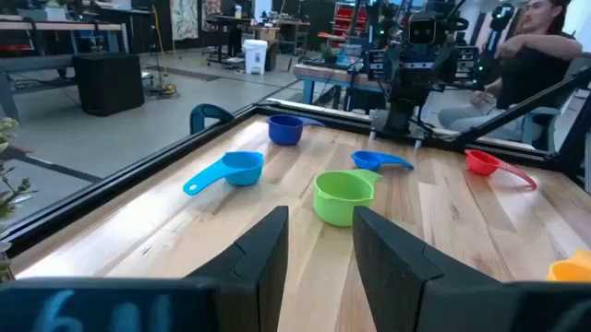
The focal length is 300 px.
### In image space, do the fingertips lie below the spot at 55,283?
No.

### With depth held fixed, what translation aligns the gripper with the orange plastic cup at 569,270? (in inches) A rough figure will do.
Move 11 in to the right and 6 in down.

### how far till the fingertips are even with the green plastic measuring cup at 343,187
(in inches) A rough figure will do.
It's 12 in.

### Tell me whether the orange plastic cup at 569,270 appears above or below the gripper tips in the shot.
In the shot, the orange plastic cup at 569,270 is below the gripper tips.

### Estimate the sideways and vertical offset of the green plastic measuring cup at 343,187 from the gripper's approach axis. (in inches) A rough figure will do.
To center the green plastic measuring cup at 343,187 on the tool axis, the gripper moves 2 in to the right and 5 in down.

